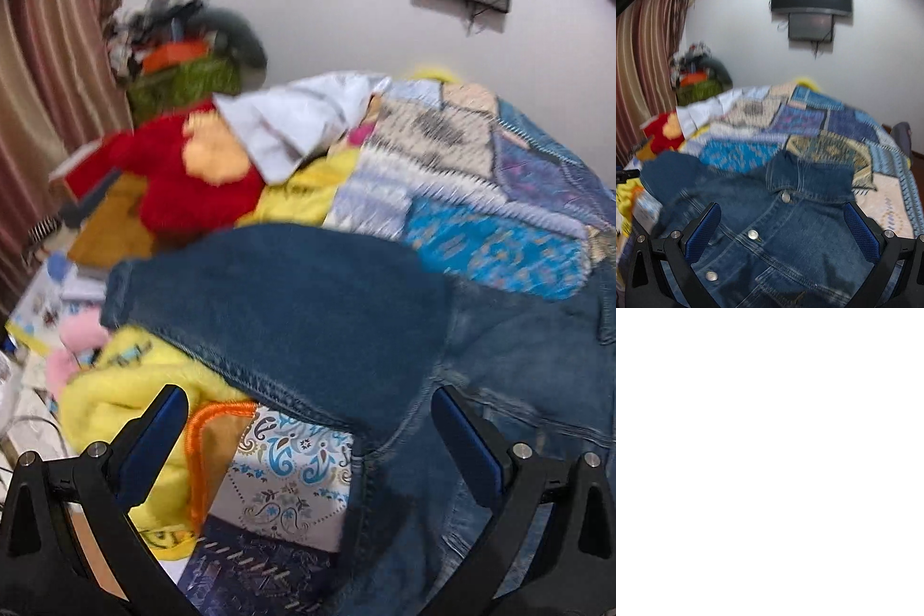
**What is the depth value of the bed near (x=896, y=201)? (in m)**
0.227

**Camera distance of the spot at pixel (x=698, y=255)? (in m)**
0.064

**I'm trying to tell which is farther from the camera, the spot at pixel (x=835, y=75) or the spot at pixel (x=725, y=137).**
spot at pixel (x=835, y=75)

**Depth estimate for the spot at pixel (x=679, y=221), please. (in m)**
0.267

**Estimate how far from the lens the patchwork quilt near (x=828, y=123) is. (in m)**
0.465

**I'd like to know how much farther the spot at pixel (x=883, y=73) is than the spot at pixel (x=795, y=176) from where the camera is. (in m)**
0.577

